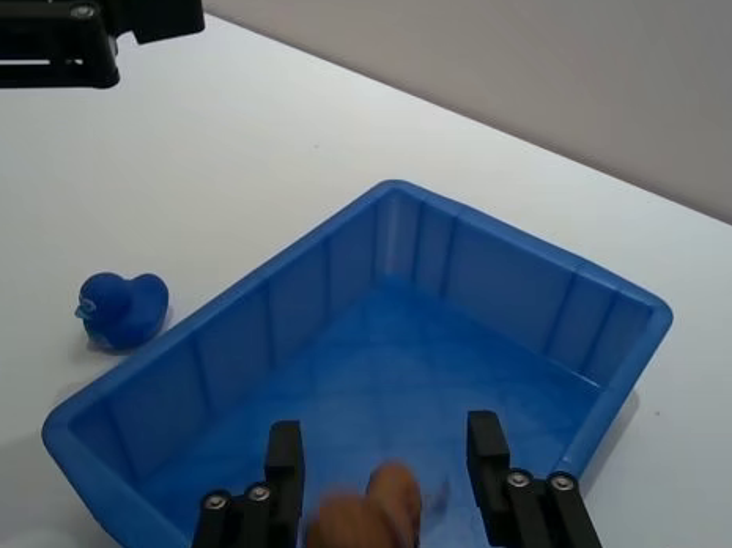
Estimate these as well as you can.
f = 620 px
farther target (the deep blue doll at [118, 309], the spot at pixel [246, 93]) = the spot at pixel [246, 93]
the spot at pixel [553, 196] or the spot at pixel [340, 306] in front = the spot at pixel [340, 306]
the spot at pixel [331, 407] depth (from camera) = 33 centimetres
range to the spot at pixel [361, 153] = 53 centimetres
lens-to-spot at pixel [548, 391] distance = 35 centimetres
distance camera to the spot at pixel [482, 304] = 38 centimetres
